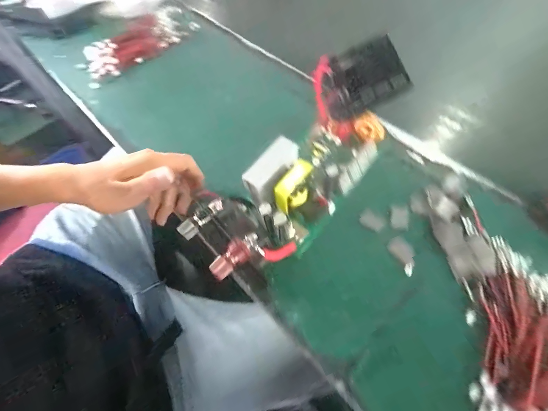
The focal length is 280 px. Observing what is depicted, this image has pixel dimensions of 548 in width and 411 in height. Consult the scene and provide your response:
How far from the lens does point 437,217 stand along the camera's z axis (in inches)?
12.20

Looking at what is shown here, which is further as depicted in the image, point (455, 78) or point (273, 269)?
point (455, 78)

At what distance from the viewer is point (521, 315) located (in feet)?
0.837

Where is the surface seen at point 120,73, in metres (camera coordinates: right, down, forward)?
(-0.259, -0.222, 0.476)

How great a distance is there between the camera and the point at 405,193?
0.325 meters

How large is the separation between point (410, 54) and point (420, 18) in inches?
3.72

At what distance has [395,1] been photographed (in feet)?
2.507

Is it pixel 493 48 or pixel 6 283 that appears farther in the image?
pixel 493 48

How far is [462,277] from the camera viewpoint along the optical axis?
0.277 m

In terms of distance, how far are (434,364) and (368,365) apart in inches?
2.32

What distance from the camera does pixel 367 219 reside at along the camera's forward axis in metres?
0.318

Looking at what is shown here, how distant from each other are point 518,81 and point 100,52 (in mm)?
1064

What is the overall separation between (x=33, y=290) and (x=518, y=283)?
574mm

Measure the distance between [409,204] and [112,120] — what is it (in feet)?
1.589

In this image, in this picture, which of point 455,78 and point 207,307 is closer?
point 207,307

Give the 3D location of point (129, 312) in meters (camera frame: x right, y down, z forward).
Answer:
(-0.224, 0.165, 0.436)

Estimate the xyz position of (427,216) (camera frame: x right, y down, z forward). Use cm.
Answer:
(17.1, 1.3, 31.2)

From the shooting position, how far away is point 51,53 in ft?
1.648

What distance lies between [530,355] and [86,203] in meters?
0.423

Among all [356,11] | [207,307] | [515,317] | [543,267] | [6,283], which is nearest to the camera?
[515,317]

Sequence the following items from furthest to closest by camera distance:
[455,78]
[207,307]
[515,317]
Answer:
[455,78] > [207,307] > [515,317]

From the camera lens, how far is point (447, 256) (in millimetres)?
290

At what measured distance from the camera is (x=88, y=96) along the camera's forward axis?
45.9cm
